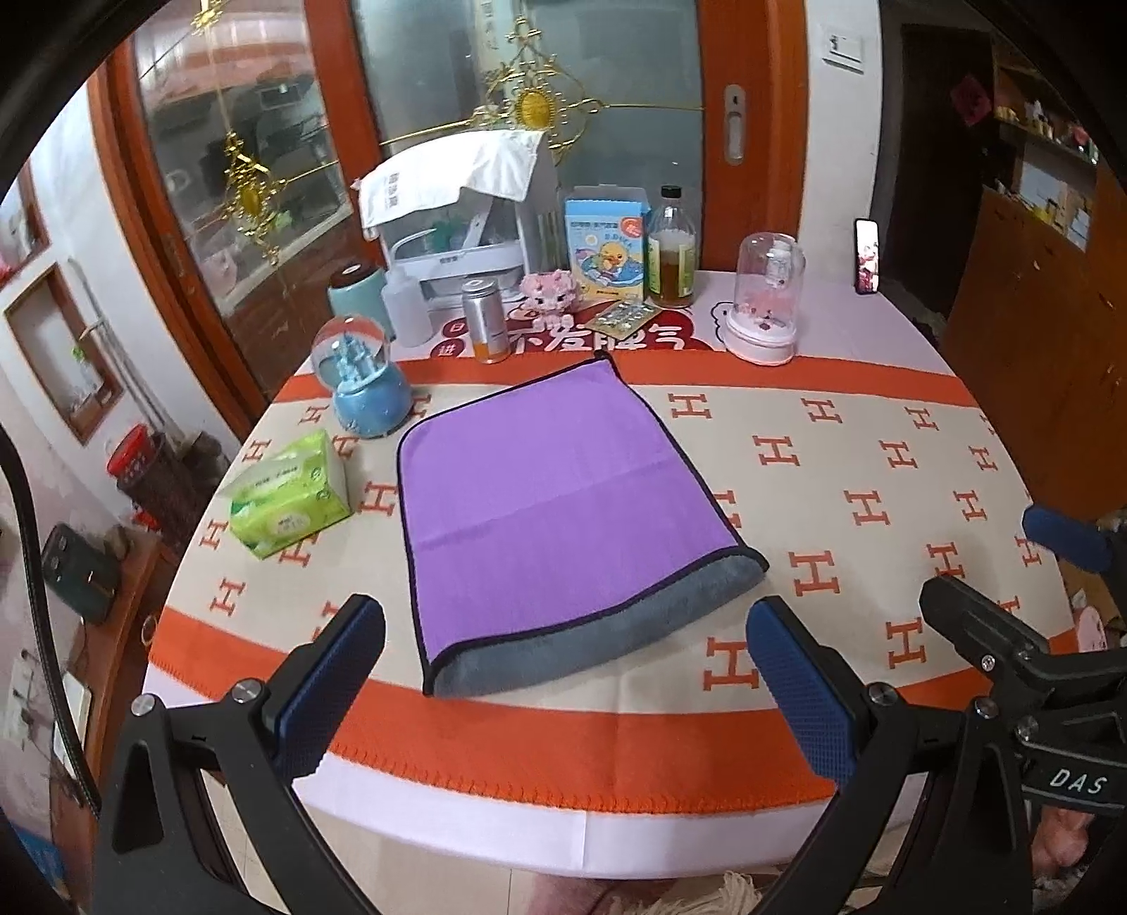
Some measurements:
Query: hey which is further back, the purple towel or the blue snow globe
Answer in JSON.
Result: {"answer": "blue snow globe"}
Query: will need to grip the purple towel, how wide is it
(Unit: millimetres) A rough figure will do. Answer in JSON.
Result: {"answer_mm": 291}
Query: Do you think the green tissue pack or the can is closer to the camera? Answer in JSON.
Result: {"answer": "green tissue pack"}
